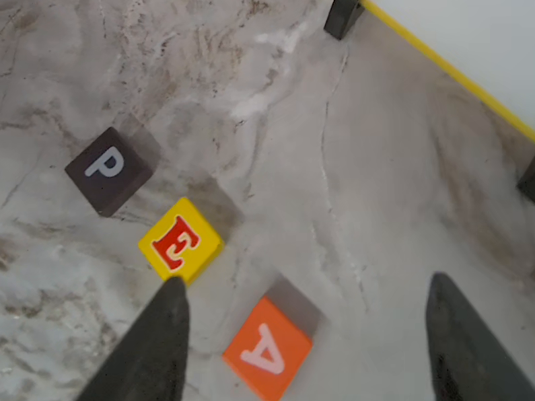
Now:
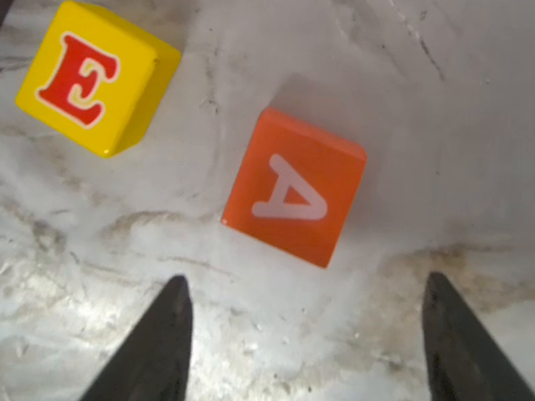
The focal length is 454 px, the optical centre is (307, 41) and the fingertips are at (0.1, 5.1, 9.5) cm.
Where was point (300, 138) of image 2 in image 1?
[279, 318]
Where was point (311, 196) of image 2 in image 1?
[276, 357]
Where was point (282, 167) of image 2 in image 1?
[265, 333]
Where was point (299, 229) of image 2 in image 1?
[264, 377]
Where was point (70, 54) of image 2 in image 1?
[176, 227]
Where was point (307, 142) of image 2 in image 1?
[282, 322]
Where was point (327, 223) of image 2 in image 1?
[280, 378]
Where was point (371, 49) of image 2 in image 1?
[331, 278]
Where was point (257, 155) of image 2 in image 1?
[253, 320]
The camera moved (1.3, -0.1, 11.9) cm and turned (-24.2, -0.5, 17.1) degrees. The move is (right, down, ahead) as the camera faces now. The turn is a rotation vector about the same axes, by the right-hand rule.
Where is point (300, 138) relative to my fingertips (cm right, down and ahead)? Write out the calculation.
In image 1: (279, 318)
Lens distortion: small, but non-square pixels can throw off triangulation
Estimated depth: about 11.6 cm
Right of the camera: about -0.2 cm
Down from the camera: about 2.3 cm
From the fingertips = (right, down, depth) - fingertips = (-0.2, 2.3, 11.6) - (0.1, 5.1, 9.5) = (-0.3, -2.8, 2.1) cm
Between the fingers? no
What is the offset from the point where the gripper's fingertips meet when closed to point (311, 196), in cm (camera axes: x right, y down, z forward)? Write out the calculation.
In image 1: (276, 357)
Lens distortion: small, but non-square pixels can throw off triangulation
Estimated depth: about 11.5 cm
Right of the camera: about 0.1 cm
Down from the camera: about 3.7 cm
From the fingertips = (right, down, depth) - fingertips = (0.1, 3.7, 11.5) - (0.1, 5.1, 9.5) = (0.0, -1.4, 2.0) cm
Between the fingers? no
